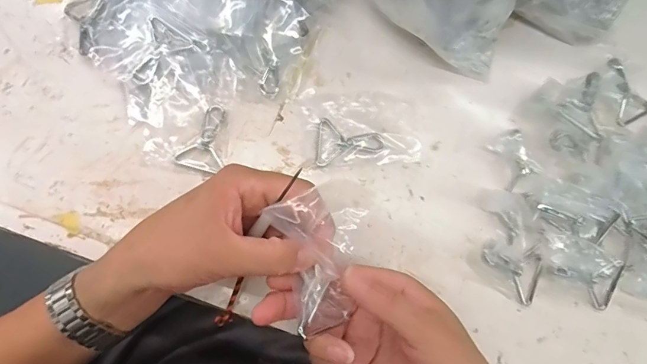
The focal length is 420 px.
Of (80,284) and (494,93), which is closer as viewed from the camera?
(80,284)

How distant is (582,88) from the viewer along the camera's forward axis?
0.392 metres

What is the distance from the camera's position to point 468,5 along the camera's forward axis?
1.156 ft

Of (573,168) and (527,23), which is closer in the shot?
(573,168)

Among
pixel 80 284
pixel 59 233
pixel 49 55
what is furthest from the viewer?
pixel 49 55

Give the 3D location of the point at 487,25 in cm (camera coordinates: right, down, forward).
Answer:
(14.6, -14.0, 37.7)

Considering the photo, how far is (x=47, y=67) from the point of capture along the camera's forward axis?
1.346 ft

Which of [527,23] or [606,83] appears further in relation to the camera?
[527,23]

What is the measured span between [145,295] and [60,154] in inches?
7.26

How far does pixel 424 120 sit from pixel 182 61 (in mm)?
236

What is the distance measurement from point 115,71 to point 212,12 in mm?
109

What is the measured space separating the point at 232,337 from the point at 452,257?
0.225 m

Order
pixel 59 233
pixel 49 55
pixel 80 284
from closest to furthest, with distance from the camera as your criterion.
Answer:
pixel 80 284
pixel 59 233
pixel 49 55

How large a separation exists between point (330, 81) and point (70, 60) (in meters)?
0.256

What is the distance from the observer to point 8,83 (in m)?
0.404

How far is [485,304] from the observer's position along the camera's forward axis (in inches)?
14.40

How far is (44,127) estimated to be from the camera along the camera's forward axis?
0.393 m

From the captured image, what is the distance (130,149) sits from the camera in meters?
0.390

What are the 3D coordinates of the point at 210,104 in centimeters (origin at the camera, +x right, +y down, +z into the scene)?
(-10.6, -7.3, 39.3)

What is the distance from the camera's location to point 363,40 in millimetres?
425

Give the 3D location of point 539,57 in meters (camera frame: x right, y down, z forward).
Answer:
(0.218, -0.126, 0.426)

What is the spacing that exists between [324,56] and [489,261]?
0.808 ft

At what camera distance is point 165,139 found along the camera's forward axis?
1.273ft
